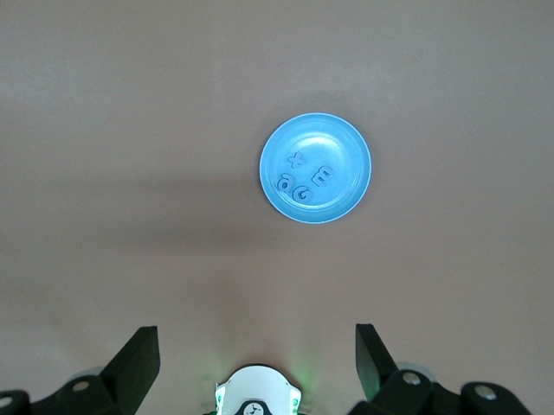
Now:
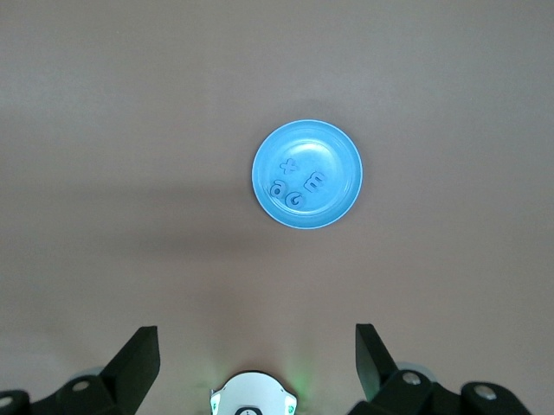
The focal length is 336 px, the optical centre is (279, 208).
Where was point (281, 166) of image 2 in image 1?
[289, 160]
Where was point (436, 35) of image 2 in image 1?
[449, 26]
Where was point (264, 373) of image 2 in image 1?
[269, 367]
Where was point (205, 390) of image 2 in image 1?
[210, 383]
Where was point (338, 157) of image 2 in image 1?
[346, 151]
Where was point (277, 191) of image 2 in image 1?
[284, 185]
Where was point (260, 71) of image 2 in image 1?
[269, 62]
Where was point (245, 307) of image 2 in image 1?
[250, 301]
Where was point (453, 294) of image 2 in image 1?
[459, 290]
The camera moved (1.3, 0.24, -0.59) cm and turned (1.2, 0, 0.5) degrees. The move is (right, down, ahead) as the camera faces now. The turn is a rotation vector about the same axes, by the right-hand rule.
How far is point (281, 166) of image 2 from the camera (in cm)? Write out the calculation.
Same point in image 1: (289, 160)
Lens distortion: small
Corrected for the turn = (289, 160) rotated by (-1.2, 0, -0.5) degrees = (289, 167)
Parallax in x = 289 - 281 = 8 px, too small to triangulate
Depth ≈ 61.2 cm
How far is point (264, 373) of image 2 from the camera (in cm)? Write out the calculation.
Same point in image 1: (269, 367)
Lens distortion: small
Corrected for the turn = (269, 367) rotated by (-1.2, 0, -0.5) degrees = (270, 376)
Parallax in x = 270 - 264 = 6 px, too small to triangulate
Depth ≈ 72.3 cm
